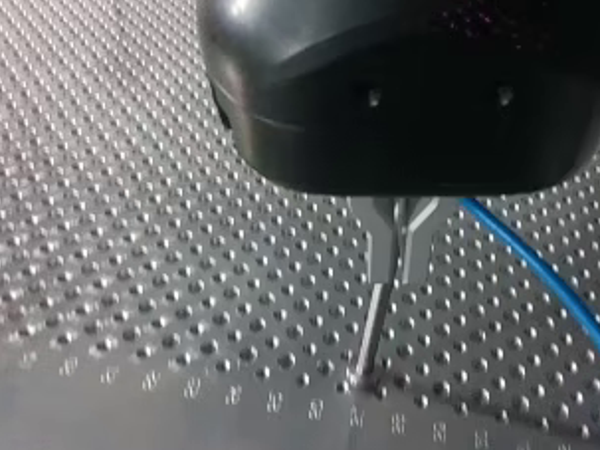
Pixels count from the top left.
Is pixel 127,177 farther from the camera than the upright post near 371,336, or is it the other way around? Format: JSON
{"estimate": "pixel 127,177"}
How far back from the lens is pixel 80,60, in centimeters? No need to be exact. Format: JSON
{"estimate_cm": 54}
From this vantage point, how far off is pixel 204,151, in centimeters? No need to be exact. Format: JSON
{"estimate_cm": 45}
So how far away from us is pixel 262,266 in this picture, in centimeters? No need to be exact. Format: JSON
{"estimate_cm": 36}
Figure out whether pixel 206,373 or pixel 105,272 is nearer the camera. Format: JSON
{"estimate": "pixel 206,373"}
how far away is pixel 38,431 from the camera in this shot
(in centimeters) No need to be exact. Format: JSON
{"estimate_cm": 27}
